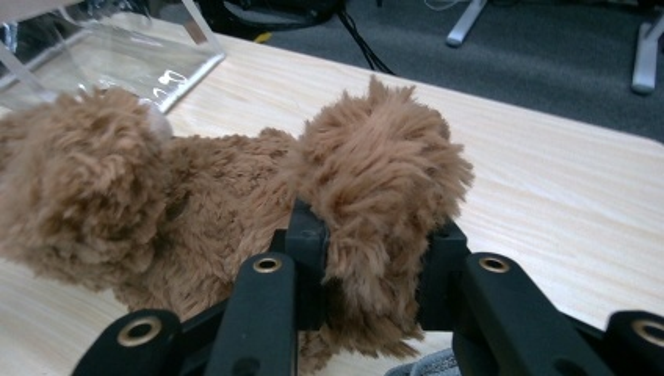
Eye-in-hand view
From the camera's viewpoint, the closer of the fluffy limb at (x=379, y=180) and the spot at (x=406, y=39) is the fluffy limb at (x=379, y=180).
The distance separating the spot at (x=479, y=74) and the fluffy limb at (x=379, y=180) is roughly 62 inches.
Judging by eye, the spot at (x=290, y=90) is 17 inches from the camera.
As for the spot at (x=523, y=19) and the spot at (x=506, y=171), the farther away is the spot at (x=523, y=19).
In this image, the depth of the spot at (x=479, y=74) is roughly 57 inches.
The scene depth at the spot at (x=428, y=249) is 3 inches.
